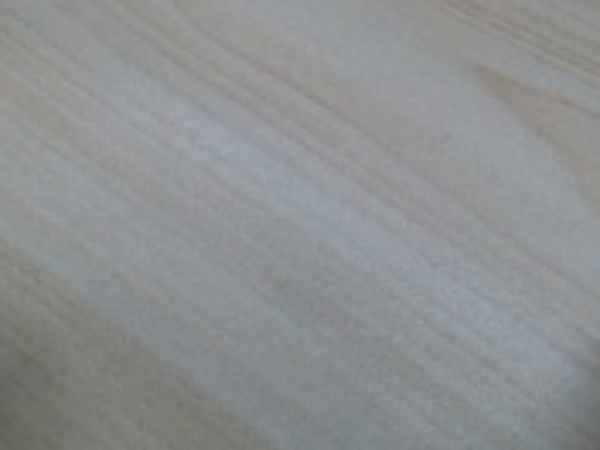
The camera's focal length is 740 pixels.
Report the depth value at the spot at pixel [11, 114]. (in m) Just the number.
0.127
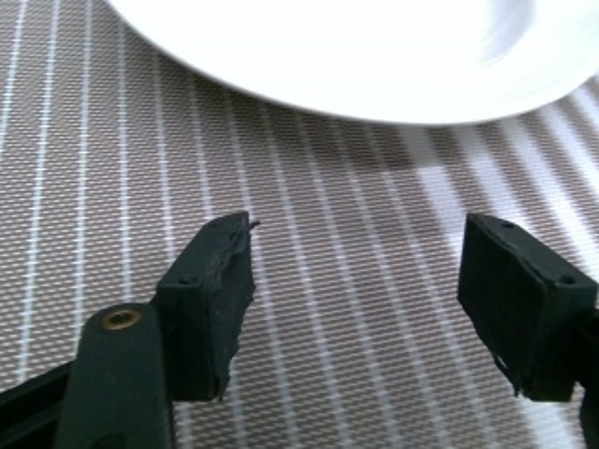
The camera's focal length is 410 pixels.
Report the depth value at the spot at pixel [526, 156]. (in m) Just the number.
0.158
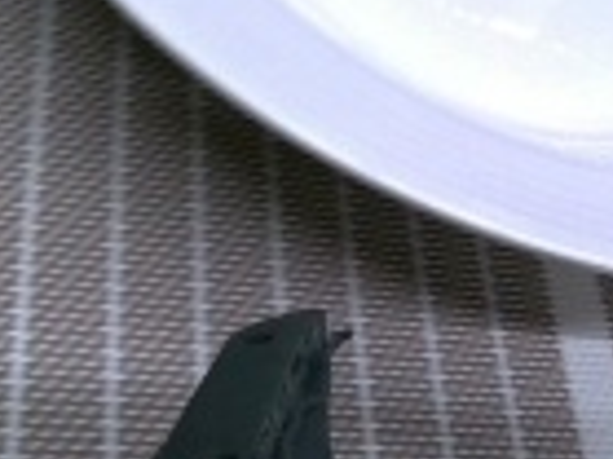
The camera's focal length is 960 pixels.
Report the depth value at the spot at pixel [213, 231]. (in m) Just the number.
0.162
